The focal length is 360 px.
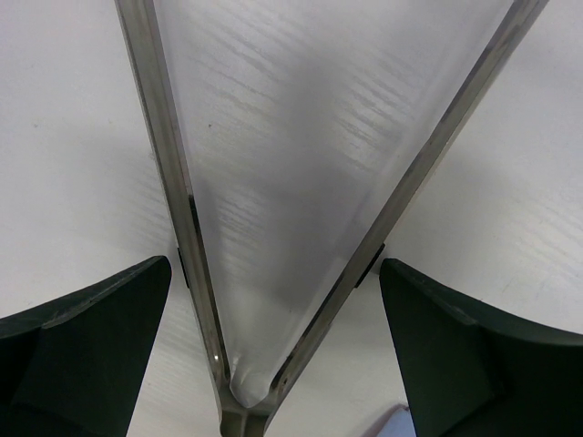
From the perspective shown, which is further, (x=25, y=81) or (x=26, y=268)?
(x=26, y=268)

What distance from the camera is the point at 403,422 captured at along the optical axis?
0.178 m

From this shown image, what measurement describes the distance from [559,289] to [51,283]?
0.226 meters

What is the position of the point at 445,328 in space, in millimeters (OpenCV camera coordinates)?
(40, 26, 89)

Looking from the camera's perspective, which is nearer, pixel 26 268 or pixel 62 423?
pixel 62 423

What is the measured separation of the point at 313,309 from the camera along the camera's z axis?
6.29 inches

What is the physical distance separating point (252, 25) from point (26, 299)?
16.0cm

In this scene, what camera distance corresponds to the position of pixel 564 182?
0.135m

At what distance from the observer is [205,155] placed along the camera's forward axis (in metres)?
0.139

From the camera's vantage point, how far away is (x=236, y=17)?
0.122 meters

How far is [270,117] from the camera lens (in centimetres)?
13.3

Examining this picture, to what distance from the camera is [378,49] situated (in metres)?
0.123

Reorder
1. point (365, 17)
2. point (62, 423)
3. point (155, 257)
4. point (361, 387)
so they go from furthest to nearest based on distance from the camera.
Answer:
point (361, 387) > point (155, 257) > point (365, 17) > point (62, 423)

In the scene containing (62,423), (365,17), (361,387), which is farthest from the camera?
(361,387)

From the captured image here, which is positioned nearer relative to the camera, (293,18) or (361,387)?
(293,18)

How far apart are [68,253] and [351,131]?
13.3 centimetres

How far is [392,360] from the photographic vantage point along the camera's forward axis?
0.547 ft

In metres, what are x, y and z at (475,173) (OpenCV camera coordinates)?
(0.072, -0.019, 0.135)

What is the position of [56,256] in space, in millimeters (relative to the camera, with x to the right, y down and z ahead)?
(-104, 15, 159)

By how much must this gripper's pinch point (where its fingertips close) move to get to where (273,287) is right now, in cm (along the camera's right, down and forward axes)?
(-0.1, 1.1, 0.8)

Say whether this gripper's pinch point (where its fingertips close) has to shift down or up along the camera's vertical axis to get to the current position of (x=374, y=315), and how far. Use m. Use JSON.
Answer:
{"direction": "down", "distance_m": 0.024}

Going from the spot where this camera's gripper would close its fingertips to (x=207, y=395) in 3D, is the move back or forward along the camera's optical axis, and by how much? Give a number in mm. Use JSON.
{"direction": "forward", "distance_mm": 31}

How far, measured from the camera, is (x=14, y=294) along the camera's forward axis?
0.167m

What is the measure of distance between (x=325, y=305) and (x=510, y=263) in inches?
3.13

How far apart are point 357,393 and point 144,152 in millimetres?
149

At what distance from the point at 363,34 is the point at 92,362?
0.430ft

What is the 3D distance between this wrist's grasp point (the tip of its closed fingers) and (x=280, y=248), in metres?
0.007
